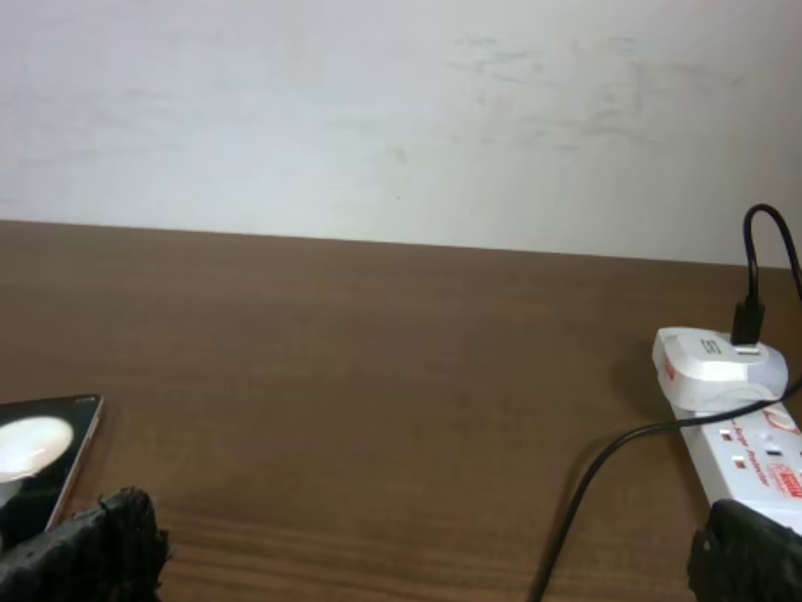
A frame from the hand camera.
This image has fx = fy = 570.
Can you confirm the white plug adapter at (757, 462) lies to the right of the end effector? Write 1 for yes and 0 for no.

1

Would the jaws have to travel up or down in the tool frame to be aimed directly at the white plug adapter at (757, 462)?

Down.

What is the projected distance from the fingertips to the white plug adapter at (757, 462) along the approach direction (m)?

0.179 m.

